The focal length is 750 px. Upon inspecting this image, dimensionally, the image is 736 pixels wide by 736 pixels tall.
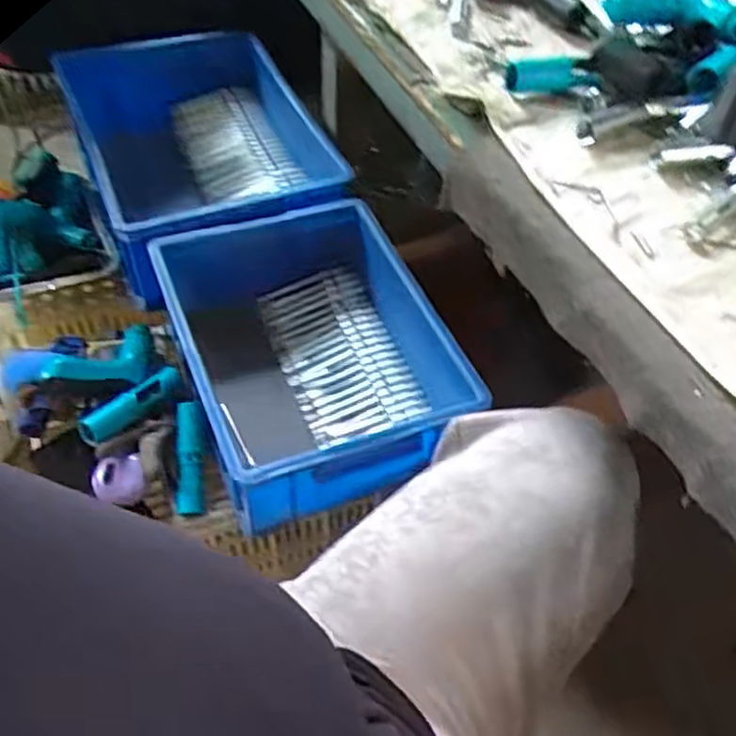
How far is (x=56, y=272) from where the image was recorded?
0.920 meters

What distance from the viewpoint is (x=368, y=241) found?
825 millimetres

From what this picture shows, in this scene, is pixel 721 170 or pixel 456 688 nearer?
pixel 456 688

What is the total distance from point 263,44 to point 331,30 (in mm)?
269

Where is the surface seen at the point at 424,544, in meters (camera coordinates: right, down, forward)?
(0.042, 0.133, 0.565)

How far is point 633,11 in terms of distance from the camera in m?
0.762

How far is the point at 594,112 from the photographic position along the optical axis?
2.214ft

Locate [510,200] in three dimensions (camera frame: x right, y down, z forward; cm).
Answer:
(11.4, -13.4, 59.7)

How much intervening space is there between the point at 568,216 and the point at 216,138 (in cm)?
59.0

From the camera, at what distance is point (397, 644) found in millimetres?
545

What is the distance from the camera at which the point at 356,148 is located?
45.73 inches

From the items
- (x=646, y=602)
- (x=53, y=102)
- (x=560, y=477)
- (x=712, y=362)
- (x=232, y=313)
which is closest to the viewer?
(x=712, y=362)

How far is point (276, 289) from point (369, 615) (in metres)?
0.458

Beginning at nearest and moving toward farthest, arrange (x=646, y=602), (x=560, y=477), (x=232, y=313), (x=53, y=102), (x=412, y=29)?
(x=560, y=477) → (x=412, y=29) → (x=232, y=313) → (x=646, y=602) → (x=53, y=102)

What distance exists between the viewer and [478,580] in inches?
21.72

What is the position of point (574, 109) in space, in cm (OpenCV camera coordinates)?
(18.8, -23.5, 68.1)

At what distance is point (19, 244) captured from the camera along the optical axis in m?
0.957

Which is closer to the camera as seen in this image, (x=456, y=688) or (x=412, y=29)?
(x=456, y=688)

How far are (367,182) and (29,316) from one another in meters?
0.535

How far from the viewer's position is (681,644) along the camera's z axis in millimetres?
1004

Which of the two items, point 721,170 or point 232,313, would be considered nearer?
point 721,170

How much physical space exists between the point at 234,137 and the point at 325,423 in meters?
0.446

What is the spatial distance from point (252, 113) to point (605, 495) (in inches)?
27.79
